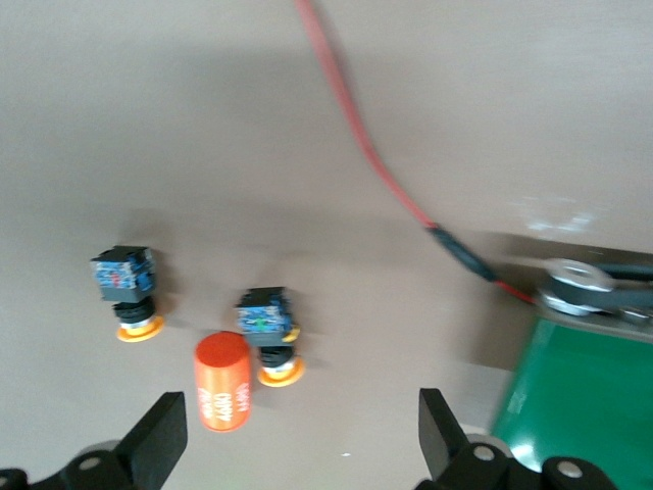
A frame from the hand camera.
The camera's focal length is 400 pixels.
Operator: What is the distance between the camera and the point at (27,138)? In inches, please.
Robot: 12.1 inches
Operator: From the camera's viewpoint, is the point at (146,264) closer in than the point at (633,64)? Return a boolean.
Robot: false
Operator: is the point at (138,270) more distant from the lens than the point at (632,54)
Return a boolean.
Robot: true
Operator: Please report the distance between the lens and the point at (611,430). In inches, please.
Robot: 9.3 inches
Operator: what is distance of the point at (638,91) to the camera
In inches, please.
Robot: 8.4 inches
